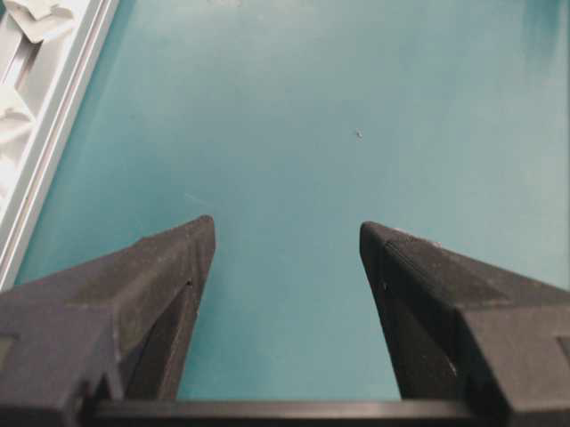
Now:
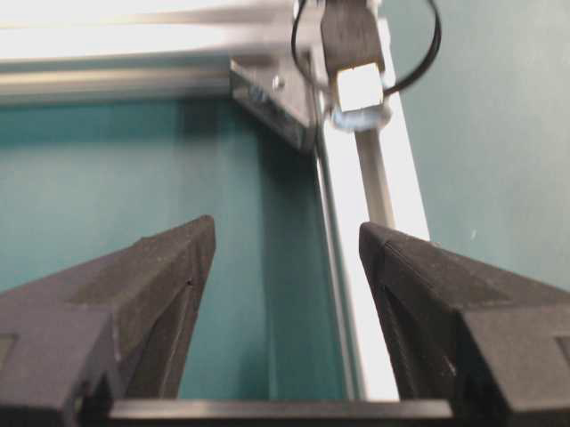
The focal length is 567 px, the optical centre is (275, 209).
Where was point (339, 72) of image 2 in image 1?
out of view
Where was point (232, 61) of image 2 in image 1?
out of view
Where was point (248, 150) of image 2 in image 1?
out of view
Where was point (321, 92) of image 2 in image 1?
out of view
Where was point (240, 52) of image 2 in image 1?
out of view
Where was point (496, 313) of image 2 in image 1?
on the gripper
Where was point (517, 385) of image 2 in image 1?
on the gripper
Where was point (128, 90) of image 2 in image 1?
out of view
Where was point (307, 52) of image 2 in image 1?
out of view
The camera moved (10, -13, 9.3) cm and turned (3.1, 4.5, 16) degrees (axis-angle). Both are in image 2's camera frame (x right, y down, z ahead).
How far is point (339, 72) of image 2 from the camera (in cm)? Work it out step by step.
Same point in image 1: out of view, so can't triangulate
Depth ≈ 15.9 cm
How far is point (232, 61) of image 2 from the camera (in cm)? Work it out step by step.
Same point in image 1: out of view, so can't triangulate
Depth ≈ 20.7 cm
